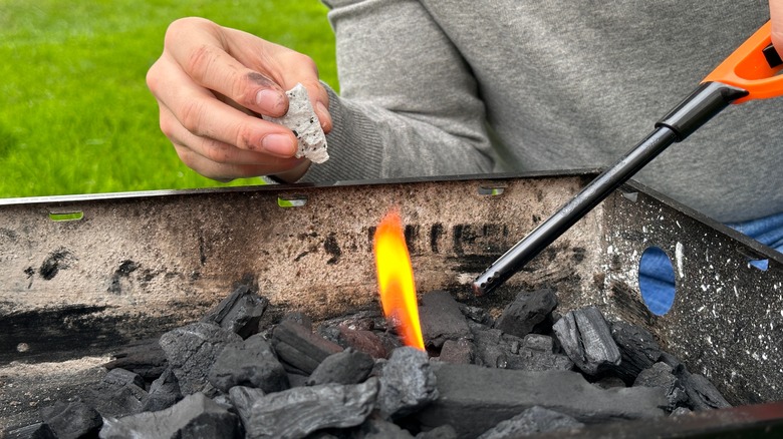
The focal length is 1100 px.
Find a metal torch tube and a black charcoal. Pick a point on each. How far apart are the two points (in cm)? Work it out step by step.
Metal torch tube: pixel (611, 178), depth ≈ 52.9 cm
Black charcoal: pixel (248, 367), depth ≈ 51.9 cm
Offset in the image plane ≈ 19.4 cm
Depth offset = 52.9 − 51.9 = 1.0 cm
Straight-line distance = √(offset in the image plane² + depth offset²) = √(19.4² + 1.0²) = 19.4 cm
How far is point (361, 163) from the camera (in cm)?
74.5
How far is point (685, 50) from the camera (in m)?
0.750
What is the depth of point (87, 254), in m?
0.603
